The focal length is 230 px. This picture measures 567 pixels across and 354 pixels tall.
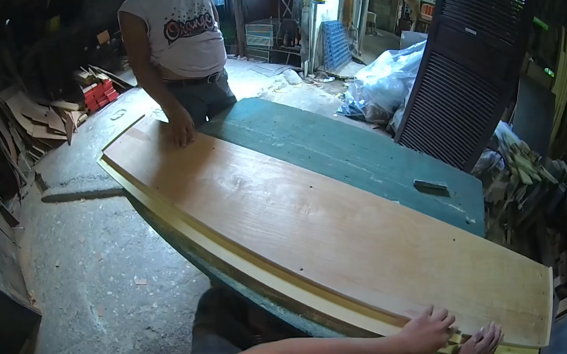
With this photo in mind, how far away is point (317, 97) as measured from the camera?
2.62m

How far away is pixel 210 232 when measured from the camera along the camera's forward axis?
563 mm

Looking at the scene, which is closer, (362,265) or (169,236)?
(362,265)

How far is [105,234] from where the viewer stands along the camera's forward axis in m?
1.35

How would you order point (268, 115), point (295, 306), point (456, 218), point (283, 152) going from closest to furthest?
point (295, 306), point (456, 218), point (283, 152), point (268, 115)

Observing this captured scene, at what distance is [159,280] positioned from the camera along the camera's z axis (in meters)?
1.14

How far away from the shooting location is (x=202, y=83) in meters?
0.88

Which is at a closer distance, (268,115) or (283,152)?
(283,152)

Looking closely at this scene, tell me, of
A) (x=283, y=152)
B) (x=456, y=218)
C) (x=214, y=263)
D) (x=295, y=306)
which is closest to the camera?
(x=295, y=306)

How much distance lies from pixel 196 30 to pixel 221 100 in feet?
1.28

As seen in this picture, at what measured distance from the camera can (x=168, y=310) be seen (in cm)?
100.6

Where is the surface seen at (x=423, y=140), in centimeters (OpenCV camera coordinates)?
(96.9, -25.8, 138.3)

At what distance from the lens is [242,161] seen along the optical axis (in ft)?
2.39

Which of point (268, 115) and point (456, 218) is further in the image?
point (268, 115)

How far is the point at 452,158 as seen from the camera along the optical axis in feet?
3.85

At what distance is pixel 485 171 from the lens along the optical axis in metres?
1.23

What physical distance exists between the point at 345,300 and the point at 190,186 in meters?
0.53

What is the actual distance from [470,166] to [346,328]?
1.27 m

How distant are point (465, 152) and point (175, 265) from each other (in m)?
1.88

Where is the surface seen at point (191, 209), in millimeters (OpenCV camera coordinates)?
(-256, 90, 610)

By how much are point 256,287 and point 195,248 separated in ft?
0.63

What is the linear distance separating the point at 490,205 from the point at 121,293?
8.694 ft

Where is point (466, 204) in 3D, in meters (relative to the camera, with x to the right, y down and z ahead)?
(0.657, 0.093, 0.640)
